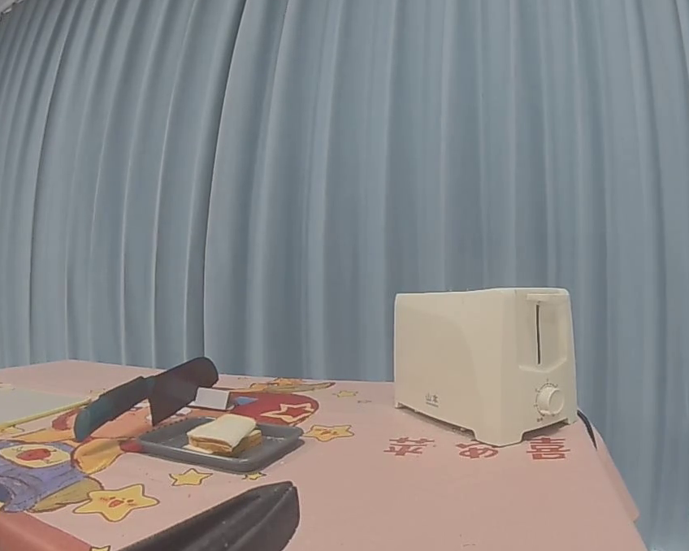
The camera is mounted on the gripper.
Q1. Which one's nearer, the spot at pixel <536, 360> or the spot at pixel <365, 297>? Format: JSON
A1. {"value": "spot at pixel <536, 360>"}

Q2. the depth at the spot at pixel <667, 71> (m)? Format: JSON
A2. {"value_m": 0.98}

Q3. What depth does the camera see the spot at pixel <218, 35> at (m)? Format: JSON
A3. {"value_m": 1.61}

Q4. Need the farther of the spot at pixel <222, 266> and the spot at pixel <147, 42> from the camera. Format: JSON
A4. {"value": "spot at pixel <147, 42>"}

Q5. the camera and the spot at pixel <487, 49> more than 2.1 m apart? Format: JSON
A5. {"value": false}

